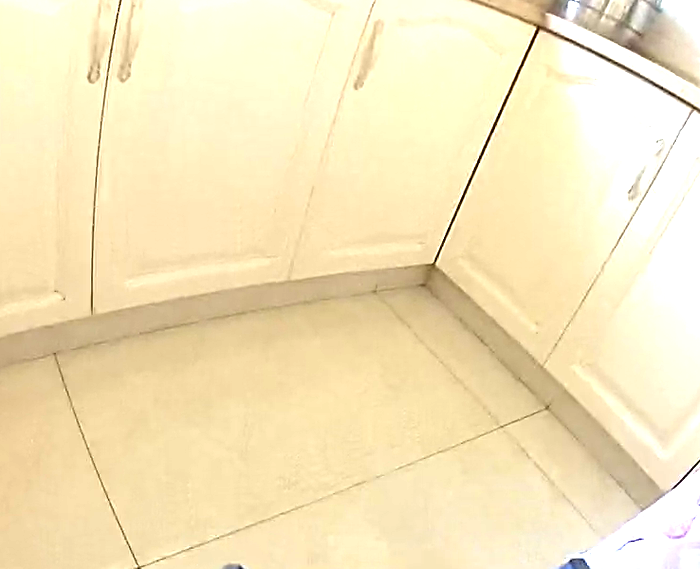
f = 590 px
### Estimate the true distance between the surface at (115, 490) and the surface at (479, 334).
The distance is about 3 feet.

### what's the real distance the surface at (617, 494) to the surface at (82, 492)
roughly 3 feet

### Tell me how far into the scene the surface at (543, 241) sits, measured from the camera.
About 4 feet from the camera.

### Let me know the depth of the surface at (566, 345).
4 feet.

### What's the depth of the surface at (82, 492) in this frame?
The surface at (82, 492) sits about 3 feet away.

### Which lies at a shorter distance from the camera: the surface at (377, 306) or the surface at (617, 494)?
The closer one is the surface at (617, 494).

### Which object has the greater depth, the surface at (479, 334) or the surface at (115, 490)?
The surface at (479, 334) is more distant.

